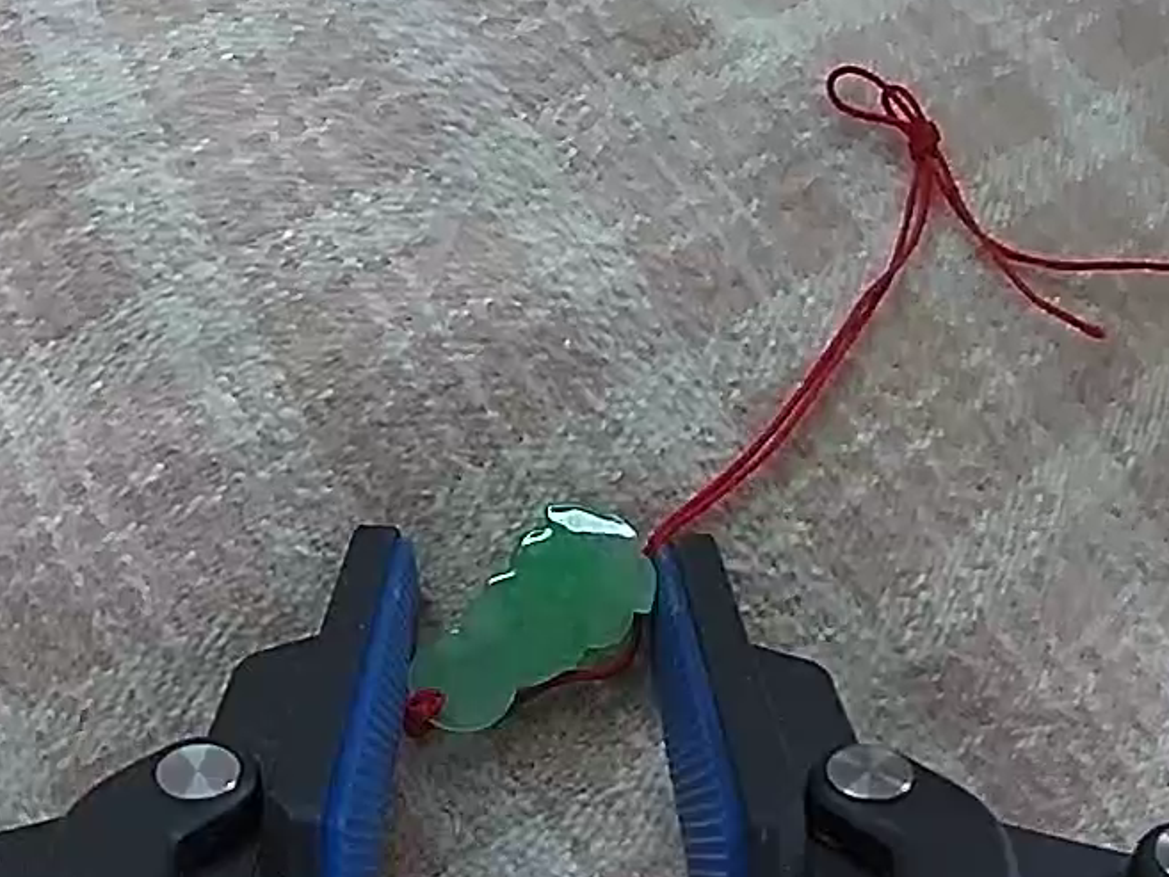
Q: Looking at the green jade pendant, how wide is it? (Unit: centimeters)
A: 1.4 centimetres
Q: Can u tell how long the green jade pendant is
(Unit: centimeters)
A: 3.1 centimetres
